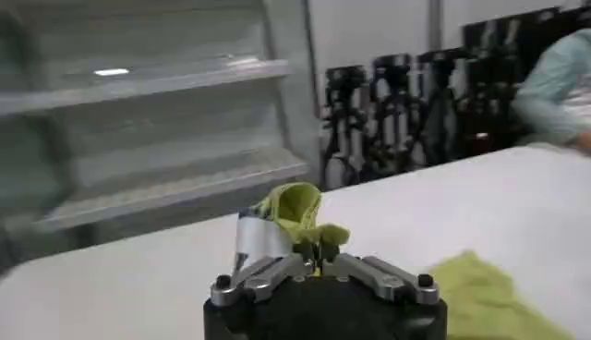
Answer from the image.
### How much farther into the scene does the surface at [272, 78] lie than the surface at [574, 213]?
~0.89 metres

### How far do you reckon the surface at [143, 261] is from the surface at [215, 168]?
~0.76 metres

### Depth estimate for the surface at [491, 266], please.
~0.39 metres

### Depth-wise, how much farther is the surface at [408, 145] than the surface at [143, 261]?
~1.03 metres

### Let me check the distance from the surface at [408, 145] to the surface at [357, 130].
~0.44 metres

